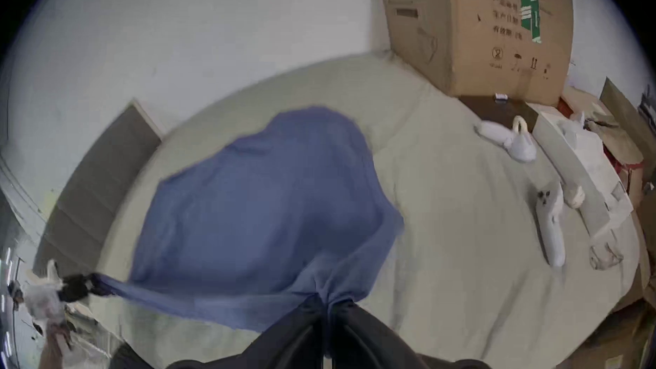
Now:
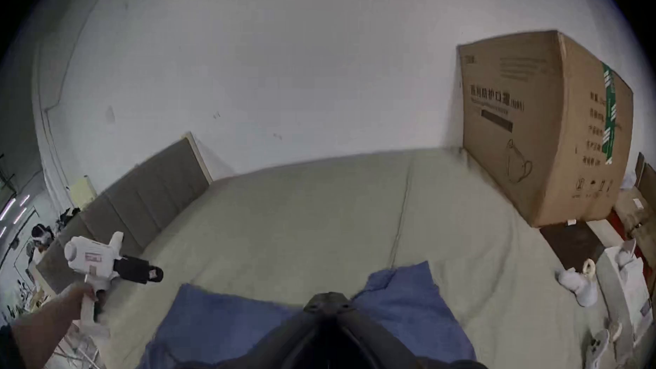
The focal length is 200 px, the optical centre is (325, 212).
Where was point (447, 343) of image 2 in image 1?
[337, 178]
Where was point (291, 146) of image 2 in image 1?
[225, 80]
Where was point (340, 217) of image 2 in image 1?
[260, 118]
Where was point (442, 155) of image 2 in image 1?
[366, 57]
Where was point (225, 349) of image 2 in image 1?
[172, 239]
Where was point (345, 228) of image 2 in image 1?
[264, 123]
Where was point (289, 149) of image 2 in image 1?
[224, 83]
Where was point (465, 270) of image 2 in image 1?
[364, 127]
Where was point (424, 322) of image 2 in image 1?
[315, 165]
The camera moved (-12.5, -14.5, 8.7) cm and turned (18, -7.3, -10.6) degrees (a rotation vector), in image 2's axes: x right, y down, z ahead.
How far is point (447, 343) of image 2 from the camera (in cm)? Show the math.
In image 1: (337, 178)
Lens distortion: too large to triangulate
Depth by eye ~ 22.3 cm
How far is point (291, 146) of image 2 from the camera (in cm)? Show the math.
In image 1: (225, 80)
Lens distortion: too large to triangulate
Depth by eye ~ 100.7 cm
